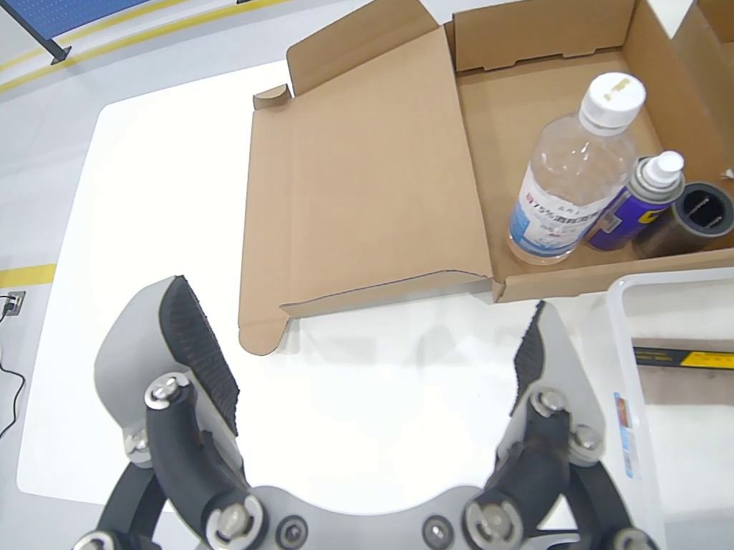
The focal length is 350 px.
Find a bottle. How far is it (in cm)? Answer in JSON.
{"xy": [584, 154], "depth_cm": 21.2}
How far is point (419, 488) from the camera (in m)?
0.311
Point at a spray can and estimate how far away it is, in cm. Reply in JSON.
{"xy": [655, 184], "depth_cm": 24.4}
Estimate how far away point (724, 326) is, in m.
0.297
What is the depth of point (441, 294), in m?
0.358
